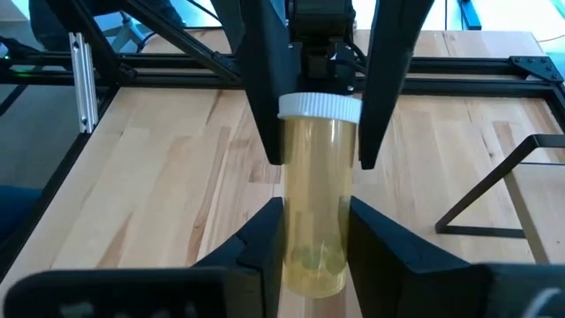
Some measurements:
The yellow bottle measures 0.02 m across.
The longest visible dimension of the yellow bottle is 0.06 m.
